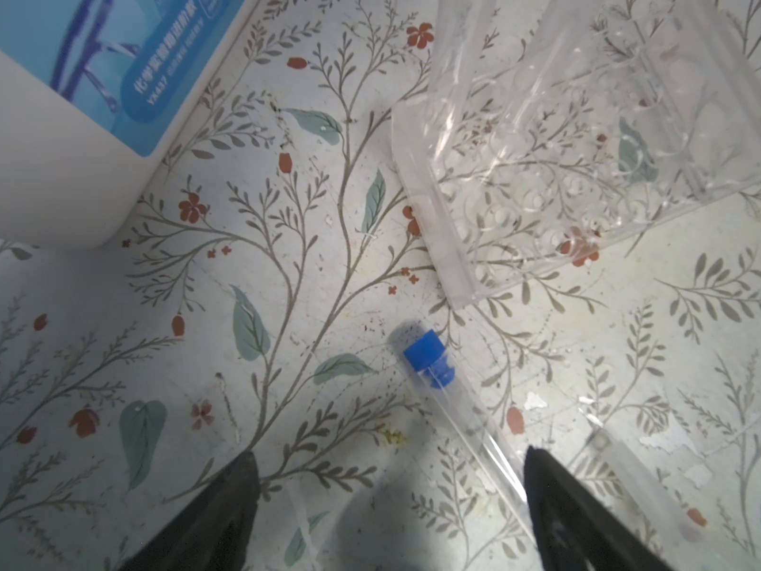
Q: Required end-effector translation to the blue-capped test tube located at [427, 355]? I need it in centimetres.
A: 1.6 centimeters to the right, 0.6 centimeters up, 4.2 centimeters forward
